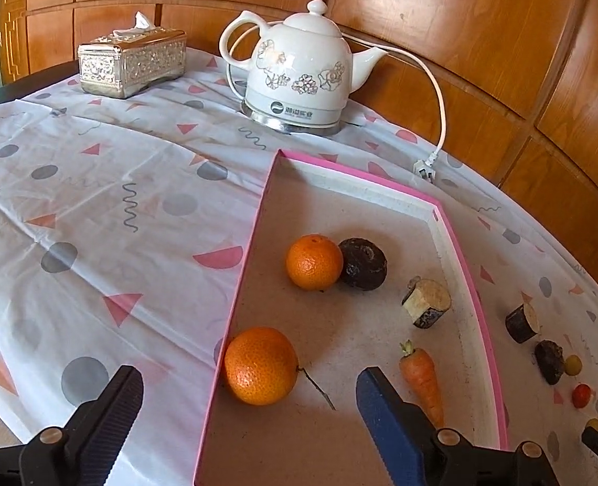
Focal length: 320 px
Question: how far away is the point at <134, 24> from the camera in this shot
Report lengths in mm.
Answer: Roughly 573mm

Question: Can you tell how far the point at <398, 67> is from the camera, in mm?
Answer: Roughly 462mm

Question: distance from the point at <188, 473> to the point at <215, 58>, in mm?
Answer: Roughly 670mm

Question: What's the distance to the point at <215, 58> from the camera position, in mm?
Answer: Roughly 563mm

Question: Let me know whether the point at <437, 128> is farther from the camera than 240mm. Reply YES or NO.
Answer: YES

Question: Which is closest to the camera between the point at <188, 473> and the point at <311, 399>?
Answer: The point at <188, 473>

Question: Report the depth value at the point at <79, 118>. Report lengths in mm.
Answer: Roughly 347mm

